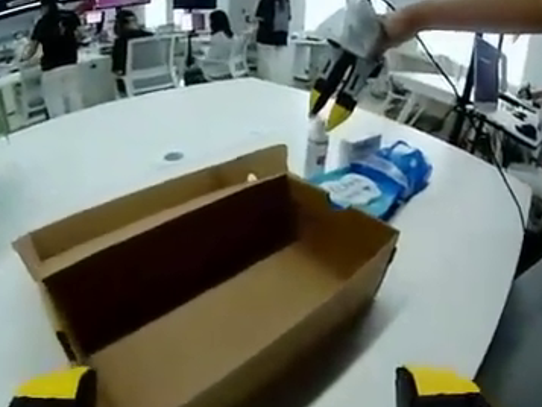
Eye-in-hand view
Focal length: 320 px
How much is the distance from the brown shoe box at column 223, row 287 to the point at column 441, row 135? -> I'd say 262.9 cm.
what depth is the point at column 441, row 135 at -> Roughly 239.9 cm.
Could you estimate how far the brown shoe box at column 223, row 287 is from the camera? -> It's roughly 33.4 cm from the lens.
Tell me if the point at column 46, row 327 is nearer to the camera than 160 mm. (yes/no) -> No.
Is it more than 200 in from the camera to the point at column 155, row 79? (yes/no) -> No.
